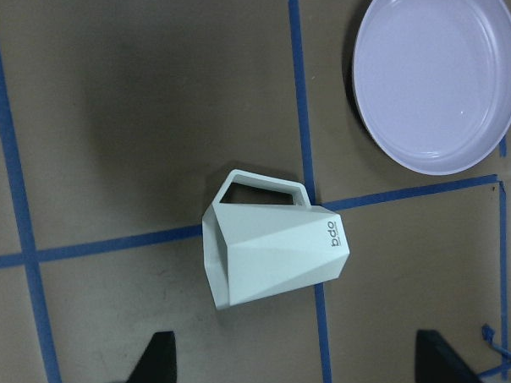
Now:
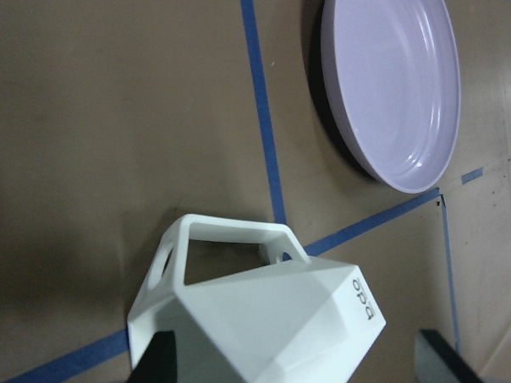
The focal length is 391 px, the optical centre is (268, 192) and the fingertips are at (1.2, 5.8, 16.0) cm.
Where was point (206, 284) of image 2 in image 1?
[231, 204]
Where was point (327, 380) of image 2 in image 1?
[283, 263]
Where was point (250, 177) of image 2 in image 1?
[288, 152]
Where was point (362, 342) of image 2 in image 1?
[320, 256]
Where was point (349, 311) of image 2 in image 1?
[316, 236]
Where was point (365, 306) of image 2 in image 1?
[332, 238]
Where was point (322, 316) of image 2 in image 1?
[291, 232]
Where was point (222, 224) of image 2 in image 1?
[256, 177]
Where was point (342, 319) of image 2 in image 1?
[307, 238]
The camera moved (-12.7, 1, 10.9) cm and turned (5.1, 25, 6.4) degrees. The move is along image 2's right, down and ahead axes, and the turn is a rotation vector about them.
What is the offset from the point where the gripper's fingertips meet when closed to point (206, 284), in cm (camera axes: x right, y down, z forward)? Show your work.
Match in image 1: (231, 204)
Lens distortion: small
Corrected for the turn = (231, 204) rotated by (-5.1, -25, -6.4) degrees = (42, 260)
Disparity in x = 42 - 206 = -164 px
Pixels from centre = 42 - 268 = -226 px
Depth = (focal length * move right - pixels from centre * move ahead) / disparity = (391 * (-12.7) - (-226) * 10.9) / (-164) = (-4965.7 - (-2463.4)) / (-164) = -2502.3 / (-164) = 15.3 cm
Right of the camera = (x - centre x) * depth / focal length = (206 - 268) * 15.3 / 391 = -2.4 cm
Down from the camera = (y - centre y) * depth / focal length = (284 - 192) * 15.3 / 391 = 3.6 cm
Offset = (right, down, depth) - fingertips = (-2.4, 3.6, 15.3) - (1.2, 5.8, 16.0) = (-3.6, -2.2, -0.7) cm
Between the fingers? no
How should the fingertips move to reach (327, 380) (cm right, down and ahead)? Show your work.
Match in image 1: (283, 263)
Lens distortion: small
Corrected for the turn = (283, 263) rotated by (-5.1, -25, -6.4) degrees = (113, 315)
Disparity in x = 113 - 327 = -214 px
Pixels from centre = 113 - 268 = -155 px
Depth = (focal length * move right - pixels from centre * move ahead) / disparity = (391 * (-12.7) - (-155) * 10.9) / (-214) = (-4965.7 - (-1689.5)) / (-214) = -3276.2 / (-214) = 15.3 cm
Right of the camera = (x - centre x) * depth / focal length = (327 - 268) * 15.3 / 391 = 2.3 cm
Down from the camera = (y - centre y) * depth / focal length = (380 - 192) * 15.3 / 391 = 7.4 cm
Offset = (right, down, depth) - fingertips = (2.3, 7.4, 15.3) - (1.2, 5.8, 16.0) = (1.1, 1.6, -0.7) cm
Between the fingers? maybe
